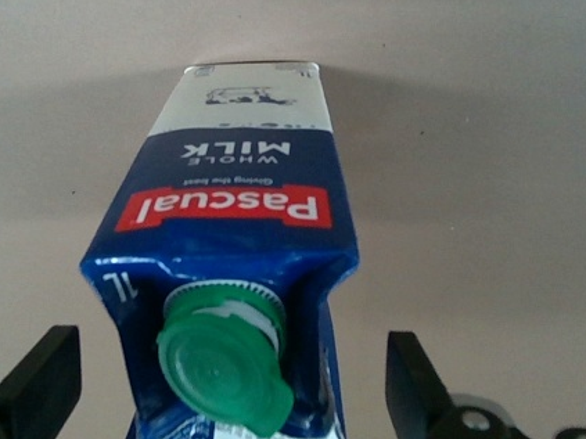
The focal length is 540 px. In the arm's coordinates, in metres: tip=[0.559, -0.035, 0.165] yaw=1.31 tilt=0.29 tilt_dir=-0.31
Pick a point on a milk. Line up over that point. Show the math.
Milk: pixel (229, 195)
Spot straight below the gripper: (233, 361)
Gap right in the picture ≈ 0.001 m
Gap up in the picture ≈ 0.054 m
Picture right, in the arm's axes = (cos(yaw), sin(yaw)) = (cos(1.31), sin(1.31)) = (0.258, 0.966)
Picture up, in the arm's axes = (-sin(yaw), cos(yaw)) = (-0.966, 0.258)
Move = gap right · picture right + gap up · picture up = 0.001 · (0.258, 0.966) + 0.054 · (-0.966, 0.258) = (-0.052, 0.015) m
Target = tip + move = (0.559, -0.035) + (-0.052, 0.015) = (0.507, -0.020) m
Distance to move = √((-0.052)² + 0.015²) = 0.054 m
Lined up before moving (within 0.02 m)? 0.054 ≥ 0.02, so no
